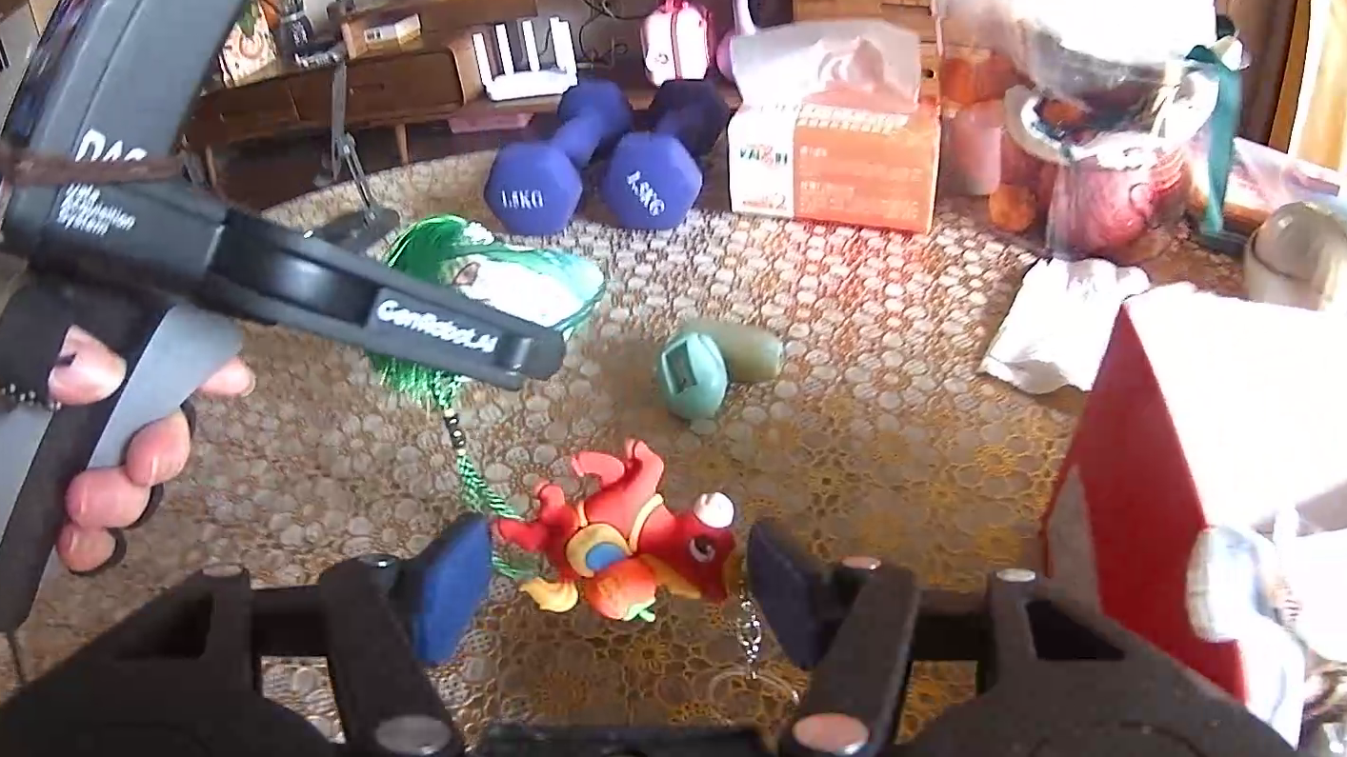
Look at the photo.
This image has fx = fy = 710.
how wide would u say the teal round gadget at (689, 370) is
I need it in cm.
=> 3 centimeters
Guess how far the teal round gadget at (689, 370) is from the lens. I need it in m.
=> 0.31 meters
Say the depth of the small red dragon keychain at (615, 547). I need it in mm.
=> 133 millimeters
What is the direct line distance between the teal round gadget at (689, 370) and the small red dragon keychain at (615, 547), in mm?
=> 182 millimeters
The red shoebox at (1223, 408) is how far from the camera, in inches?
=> 6 inches
